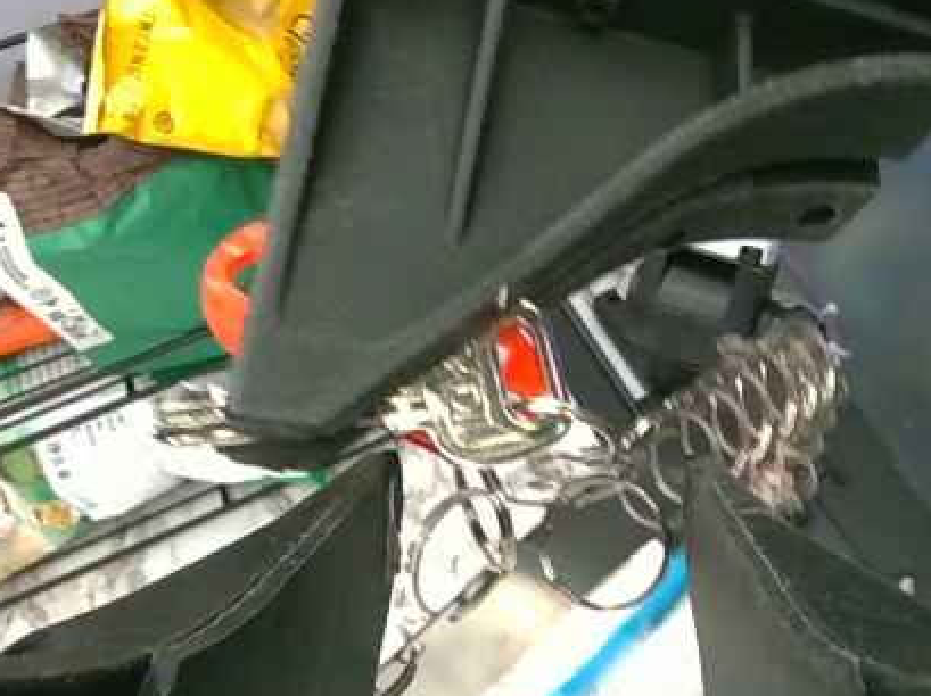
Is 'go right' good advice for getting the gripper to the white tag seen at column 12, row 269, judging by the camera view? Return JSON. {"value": "no"}
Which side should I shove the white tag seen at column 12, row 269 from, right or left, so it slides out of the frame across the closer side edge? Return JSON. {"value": "right"}
